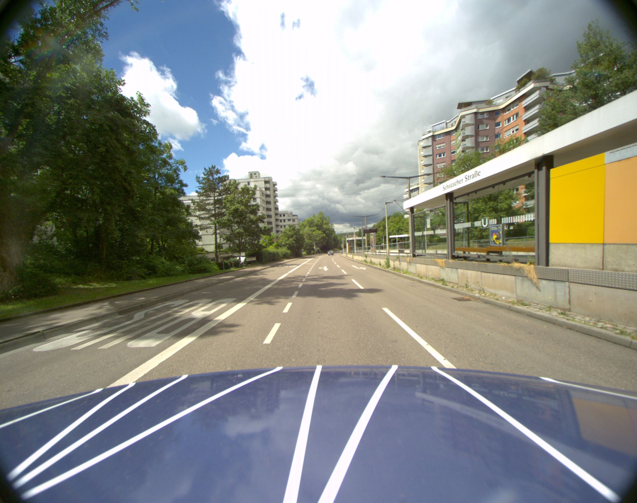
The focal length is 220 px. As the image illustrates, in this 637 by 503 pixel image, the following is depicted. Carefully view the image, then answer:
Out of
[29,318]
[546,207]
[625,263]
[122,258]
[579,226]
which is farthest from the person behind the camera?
[122,258]

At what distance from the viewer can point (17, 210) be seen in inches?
292

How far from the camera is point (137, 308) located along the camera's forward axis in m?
6.84

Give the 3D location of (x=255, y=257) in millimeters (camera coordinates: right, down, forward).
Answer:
(-8296, 393, 28888)

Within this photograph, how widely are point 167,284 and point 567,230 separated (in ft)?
48.1

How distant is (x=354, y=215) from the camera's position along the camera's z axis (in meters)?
55.1

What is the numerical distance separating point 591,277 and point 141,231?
20.4m

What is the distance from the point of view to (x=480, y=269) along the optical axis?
22.4 feet

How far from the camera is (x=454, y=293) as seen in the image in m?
7.42

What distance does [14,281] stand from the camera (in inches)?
302

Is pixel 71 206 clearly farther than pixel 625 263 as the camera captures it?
Yes

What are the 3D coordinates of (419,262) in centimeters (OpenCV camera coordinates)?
(496, 42, 1112)

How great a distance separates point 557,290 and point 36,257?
71.0 feet

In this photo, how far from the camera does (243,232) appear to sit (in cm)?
2359

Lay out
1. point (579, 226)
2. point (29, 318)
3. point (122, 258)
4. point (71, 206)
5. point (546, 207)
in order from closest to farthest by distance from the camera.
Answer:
1. point (579, 226)
2. point (546, 207)
3. point (29, 318)
4. point (71, 206)
5. point (122, 258)

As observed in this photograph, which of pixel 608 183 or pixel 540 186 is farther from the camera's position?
pixel 540 186

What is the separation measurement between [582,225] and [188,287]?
44.1 ft

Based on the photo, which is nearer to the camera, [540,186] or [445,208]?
[540,186]

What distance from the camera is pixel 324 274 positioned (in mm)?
15408

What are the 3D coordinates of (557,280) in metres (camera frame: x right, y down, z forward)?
(4.93, 0.54, 4.64)

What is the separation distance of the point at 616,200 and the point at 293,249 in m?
49.1

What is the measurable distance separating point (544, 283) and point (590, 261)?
3.19ft

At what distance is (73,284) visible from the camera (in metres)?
11.2
